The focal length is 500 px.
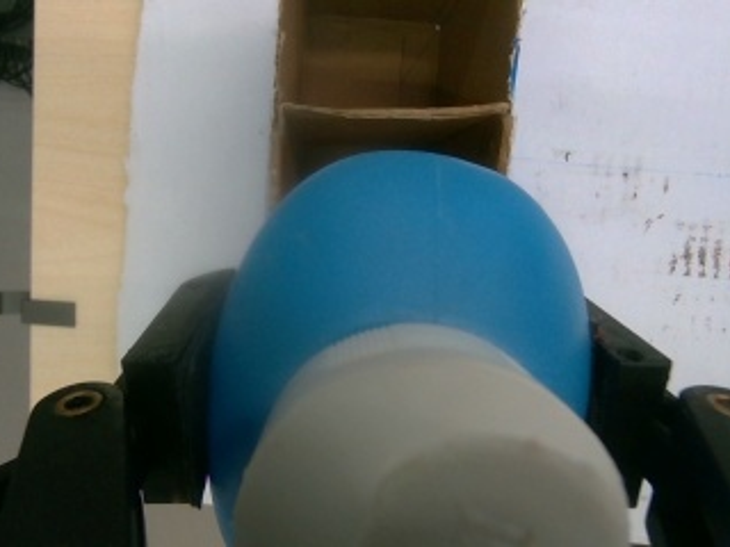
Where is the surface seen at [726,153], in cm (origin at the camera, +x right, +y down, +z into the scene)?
(26.8, -8.9, 39.1)

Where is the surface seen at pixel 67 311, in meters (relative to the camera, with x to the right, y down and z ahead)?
(-0.245, 0.031, 0.386)

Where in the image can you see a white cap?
(432, 456)

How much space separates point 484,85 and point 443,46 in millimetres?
121

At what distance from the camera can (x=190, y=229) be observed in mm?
372

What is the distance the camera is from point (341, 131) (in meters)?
0.243

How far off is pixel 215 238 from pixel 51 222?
13.7 centimetres

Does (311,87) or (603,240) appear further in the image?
(603,240)

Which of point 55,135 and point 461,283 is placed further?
point 55,135

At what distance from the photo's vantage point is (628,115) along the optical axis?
383 millimetres

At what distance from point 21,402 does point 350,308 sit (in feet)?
4.160

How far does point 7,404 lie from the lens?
103.8 centimetres

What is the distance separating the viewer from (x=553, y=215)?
388mm

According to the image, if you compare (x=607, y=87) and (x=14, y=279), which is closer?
(x=607, y=87)

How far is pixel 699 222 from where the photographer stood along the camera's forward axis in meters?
0.396

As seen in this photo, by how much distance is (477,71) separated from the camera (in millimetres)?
260

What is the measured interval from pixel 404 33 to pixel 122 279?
11.12 inches

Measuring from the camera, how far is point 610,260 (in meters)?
0.395
